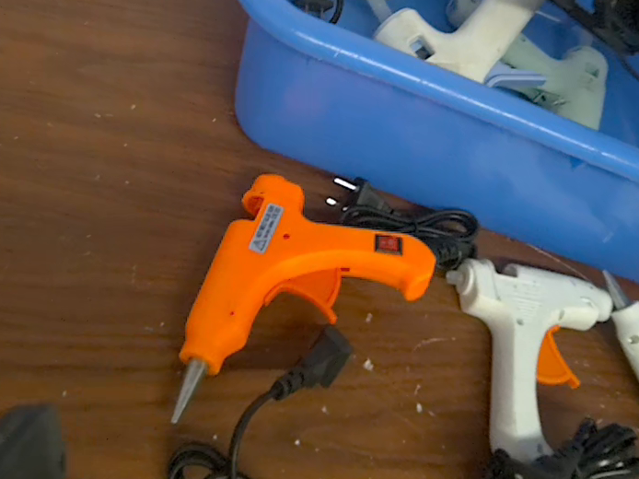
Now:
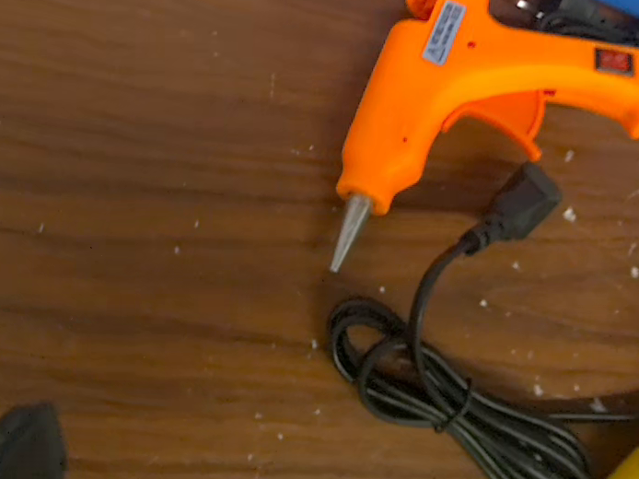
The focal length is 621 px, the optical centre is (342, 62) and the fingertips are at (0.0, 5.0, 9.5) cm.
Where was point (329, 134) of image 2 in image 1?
[177, 312]
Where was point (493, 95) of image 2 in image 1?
[302, 274]
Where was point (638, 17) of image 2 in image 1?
[421, 204]
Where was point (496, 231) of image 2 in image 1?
[297, 380]
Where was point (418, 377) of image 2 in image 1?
out of view
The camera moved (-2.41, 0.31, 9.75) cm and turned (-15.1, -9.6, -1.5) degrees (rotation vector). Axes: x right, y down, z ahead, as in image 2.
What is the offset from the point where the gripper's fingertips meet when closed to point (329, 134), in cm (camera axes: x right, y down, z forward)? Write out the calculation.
Match in image 1: (177, 312)
Lens distortion: small
Corrected for the turn = (177, 312) rotated by (15.1, 9.6, 1.5) degrees = (288, 129)
Parallax in x = 288 - 329 = -41 px
Pixels from centre = 288 - 342 = -54 px
Depth = (focal length × move right - pixels from centre × move ahead) / parallax = (621 × (-2.41) - (-54) × 9.75) / (-41) = (-1496.61 - (-526.5)) / (-41) = -970.11 / (-41) = 23.7 cm
Right of the camera ≈ -0.5 cm
Down from the camera ≈ 2.6 cm
From the fingertips = (right, down, depth) - fingertips = (-0.5, 2.6, 23.7) - (0.0, 5.0, 9.5) = (-0.5, -2.4, 14.2) cm
Is that point where the fingertips would close? no
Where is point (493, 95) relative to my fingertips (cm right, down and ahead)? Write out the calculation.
Match in image 1: (302, 274)
Lens distortion: small
Corrected for the turn = (302, 274) rotated by (15.1, 9.6, 1.5) degrees = (403, 103)
Parallax in x = 403 - 493 = -90 px
Pixels from centre = 403 - 342 = 61 px
Depth = (focal length × move right - pixels from centre × move ahead) / parallax = (621 × (-2.41) - 61 × 9.75) / (-90) = (-1496.61 - 594.75) / (-90) = -2091.36 / (-90) = 23.2 cm
Right of the camera = (x - centre x) × depth / focal length = (493 - 342) × 23.2 / 621 = 5.6 cm
Down from the camera = (y - centre y) × depth / focal length = (95 - 62) × 23.2 / 621 = 1.2 cm
From the fingertips = (right, down, depth) - fingertips = (5.6, 1.2, 23.2) - (0.0, 5.0, 9.5) = (5.6, -3.8, 13.7) cm
Is that point where the fingertips would close? no
